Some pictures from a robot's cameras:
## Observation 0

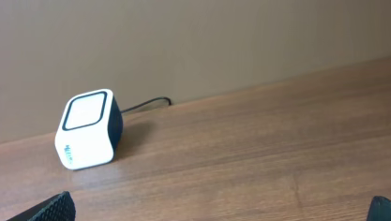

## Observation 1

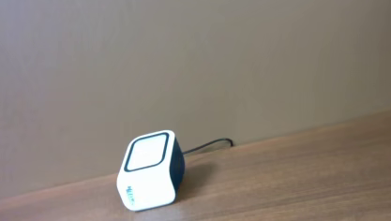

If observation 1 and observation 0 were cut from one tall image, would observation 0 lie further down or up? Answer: down
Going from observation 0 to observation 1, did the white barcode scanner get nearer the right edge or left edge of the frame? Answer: right edge
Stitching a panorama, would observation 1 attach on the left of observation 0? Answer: yes
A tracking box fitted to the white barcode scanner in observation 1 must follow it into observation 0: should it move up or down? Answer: up
